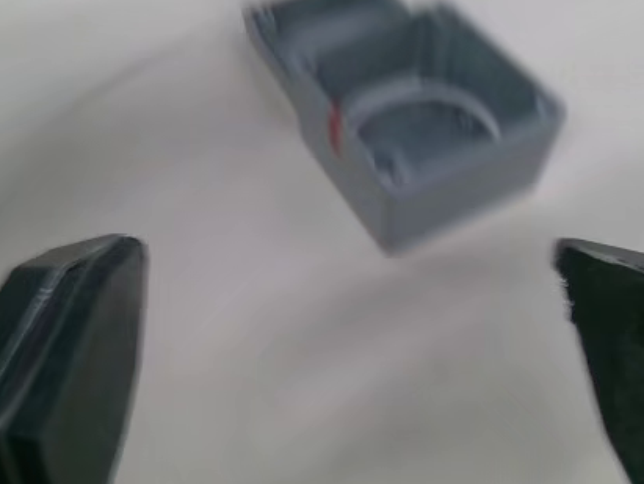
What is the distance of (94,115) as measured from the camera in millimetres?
281

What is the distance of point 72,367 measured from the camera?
0.207 feet

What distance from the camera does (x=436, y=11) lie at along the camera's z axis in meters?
0.27

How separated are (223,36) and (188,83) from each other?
36mm

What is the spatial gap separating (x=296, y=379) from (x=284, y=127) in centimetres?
11.8

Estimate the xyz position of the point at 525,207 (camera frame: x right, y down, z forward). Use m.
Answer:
(0.076, -0.013, 0.237)

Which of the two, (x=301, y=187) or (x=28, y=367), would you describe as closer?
(x=28, y=367)

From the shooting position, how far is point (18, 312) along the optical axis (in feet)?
0.21

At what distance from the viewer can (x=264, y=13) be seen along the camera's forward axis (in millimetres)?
297

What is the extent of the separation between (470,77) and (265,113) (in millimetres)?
89

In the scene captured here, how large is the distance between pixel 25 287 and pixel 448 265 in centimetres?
17.4

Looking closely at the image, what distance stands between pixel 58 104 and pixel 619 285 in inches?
10.72

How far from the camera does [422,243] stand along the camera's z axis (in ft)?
0.76

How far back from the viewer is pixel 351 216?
0.792 feet

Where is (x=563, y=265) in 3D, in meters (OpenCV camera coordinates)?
(0.039, 0.004, 0.104)

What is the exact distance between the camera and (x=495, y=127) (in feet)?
0.81

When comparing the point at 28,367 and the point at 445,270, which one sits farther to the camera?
the point at 445,270

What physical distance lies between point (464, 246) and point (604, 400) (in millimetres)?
138

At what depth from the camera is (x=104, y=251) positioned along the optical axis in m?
0.08

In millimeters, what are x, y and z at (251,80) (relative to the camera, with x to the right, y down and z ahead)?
(-33, -76, 287)
